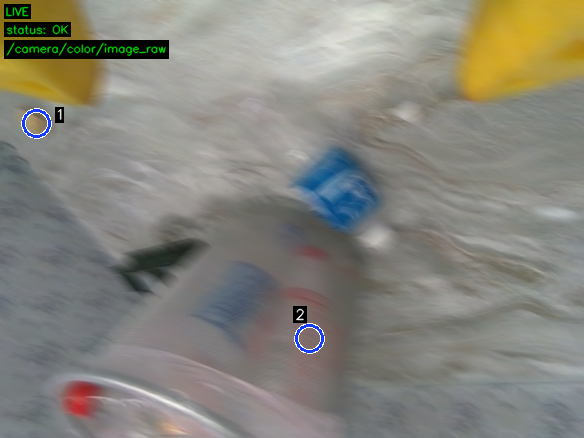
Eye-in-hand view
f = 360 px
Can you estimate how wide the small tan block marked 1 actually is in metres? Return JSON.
{"result_m": 0.038}
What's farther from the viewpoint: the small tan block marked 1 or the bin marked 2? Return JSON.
{"result": "small tan block"}
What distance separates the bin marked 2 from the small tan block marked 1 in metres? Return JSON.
{"result_m": 0.499}
